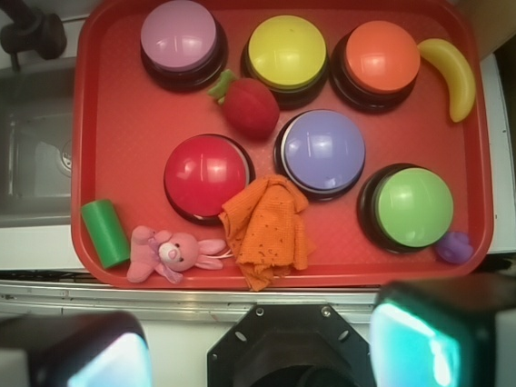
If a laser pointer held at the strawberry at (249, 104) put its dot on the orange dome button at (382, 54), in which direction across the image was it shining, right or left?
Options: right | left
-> right
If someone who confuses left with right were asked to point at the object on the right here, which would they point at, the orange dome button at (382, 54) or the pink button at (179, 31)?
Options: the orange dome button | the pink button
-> the pink button
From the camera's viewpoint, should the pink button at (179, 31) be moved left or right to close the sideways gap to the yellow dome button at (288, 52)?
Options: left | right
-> right
